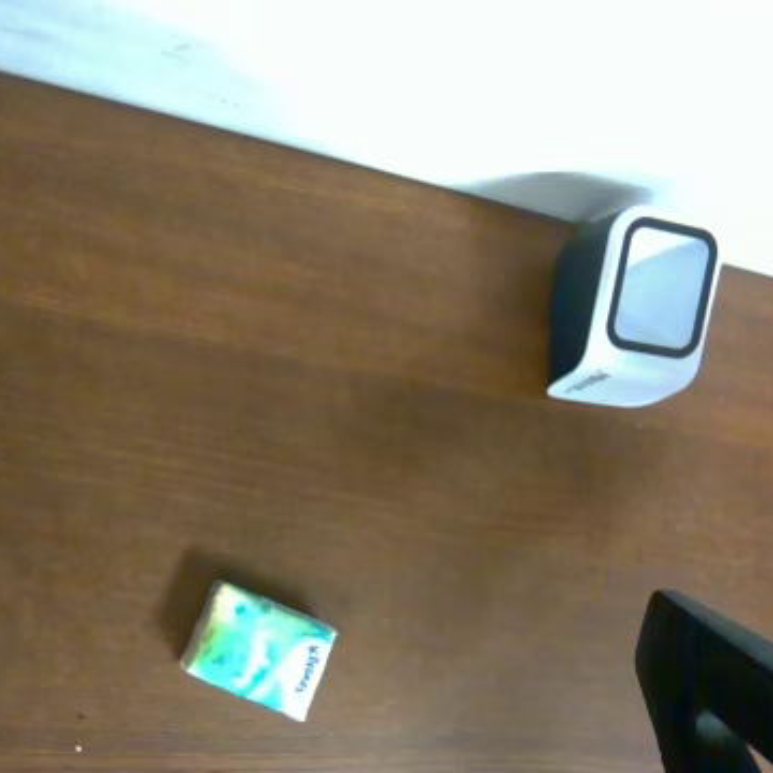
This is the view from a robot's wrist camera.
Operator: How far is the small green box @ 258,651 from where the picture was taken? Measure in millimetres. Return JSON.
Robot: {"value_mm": 388}
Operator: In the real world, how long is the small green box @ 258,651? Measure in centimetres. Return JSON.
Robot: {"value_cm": 7.5}
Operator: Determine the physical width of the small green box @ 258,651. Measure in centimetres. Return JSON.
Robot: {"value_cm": 5.3}
